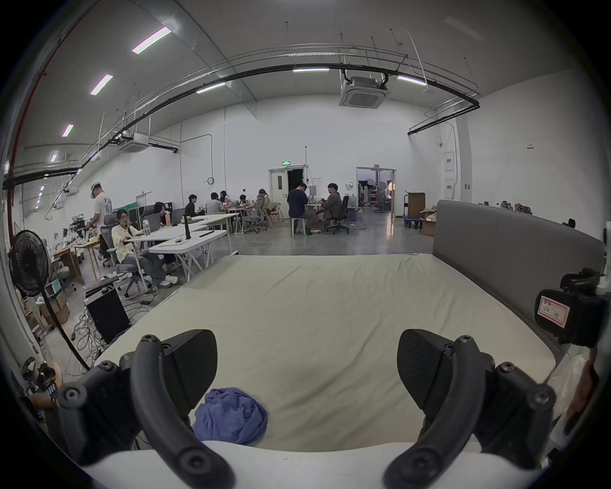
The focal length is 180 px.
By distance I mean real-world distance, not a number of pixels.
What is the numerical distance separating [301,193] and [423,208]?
377.0 centimetres

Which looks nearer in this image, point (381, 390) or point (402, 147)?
point (381, 390)

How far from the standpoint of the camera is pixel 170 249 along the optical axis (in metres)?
1.026

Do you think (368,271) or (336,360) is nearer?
(336,360)

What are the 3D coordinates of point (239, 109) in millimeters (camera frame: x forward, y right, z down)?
(5998, -2854, -5829)

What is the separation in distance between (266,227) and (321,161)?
133.14 inches

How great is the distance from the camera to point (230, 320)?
0.747m

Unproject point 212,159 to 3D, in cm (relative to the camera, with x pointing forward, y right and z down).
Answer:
(666.5, -404.6, -370.5)

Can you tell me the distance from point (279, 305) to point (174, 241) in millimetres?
1032

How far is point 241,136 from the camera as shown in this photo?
6369 mm

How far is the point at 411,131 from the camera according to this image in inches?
219.41

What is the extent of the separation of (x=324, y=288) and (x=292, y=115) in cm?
743.7

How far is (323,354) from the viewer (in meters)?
0.560

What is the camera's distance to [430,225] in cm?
403.0

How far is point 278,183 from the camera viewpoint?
6.944 metres

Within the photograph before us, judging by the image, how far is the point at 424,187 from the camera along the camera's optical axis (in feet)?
21.136

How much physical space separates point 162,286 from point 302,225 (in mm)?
3346

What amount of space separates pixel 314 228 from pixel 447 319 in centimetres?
420.6

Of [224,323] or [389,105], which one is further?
[389,105]

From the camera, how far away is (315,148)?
6.414 m

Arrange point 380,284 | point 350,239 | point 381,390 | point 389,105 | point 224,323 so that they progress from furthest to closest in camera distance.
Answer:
point 389,105 → point 350,239 → point 380,284 → point 224,323 → point 381,390

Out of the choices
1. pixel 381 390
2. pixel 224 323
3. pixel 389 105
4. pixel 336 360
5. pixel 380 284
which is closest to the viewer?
pixel 381 390

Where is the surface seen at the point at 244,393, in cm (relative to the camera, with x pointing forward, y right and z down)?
(38.7, -17.5, 42.7)
